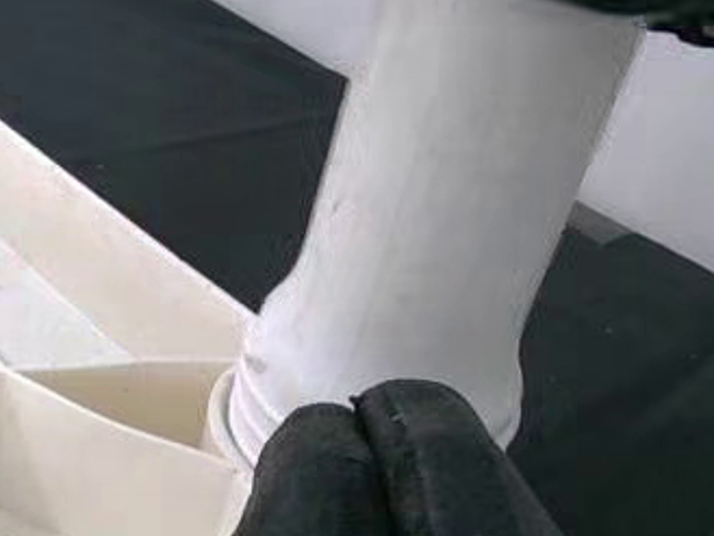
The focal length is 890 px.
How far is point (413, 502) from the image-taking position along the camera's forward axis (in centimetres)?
6.9

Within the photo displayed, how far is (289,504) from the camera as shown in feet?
0.226

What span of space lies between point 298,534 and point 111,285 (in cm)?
15.7

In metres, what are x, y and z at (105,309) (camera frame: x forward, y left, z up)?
(0.215, 0.062, -0.010)

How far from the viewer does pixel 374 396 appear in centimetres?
9.7

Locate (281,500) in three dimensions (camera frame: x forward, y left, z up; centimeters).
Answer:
(7.0, 0.6, -1.9)

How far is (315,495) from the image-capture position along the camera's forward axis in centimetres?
6.9

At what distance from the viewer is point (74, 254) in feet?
0.724

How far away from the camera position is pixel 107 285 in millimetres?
213

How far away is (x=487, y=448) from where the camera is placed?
7.8 centimetres

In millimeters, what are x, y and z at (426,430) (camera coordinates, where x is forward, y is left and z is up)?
(78, -6, -15)

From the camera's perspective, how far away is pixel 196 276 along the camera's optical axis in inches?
7.52

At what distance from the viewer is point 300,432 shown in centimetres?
8.3
